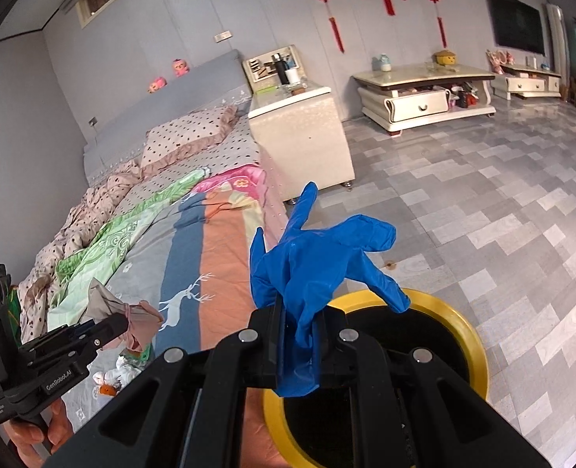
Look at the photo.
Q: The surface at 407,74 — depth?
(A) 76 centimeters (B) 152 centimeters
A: (B)
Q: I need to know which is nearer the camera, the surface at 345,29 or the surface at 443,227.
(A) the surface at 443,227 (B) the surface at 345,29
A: (A)
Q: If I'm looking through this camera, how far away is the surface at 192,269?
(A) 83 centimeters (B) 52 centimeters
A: (B)
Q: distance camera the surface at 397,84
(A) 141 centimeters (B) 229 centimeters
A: (A)
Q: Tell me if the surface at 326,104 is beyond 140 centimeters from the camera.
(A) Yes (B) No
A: (B)
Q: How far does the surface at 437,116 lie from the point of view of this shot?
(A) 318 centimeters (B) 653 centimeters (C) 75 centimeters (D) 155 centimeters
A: (D)
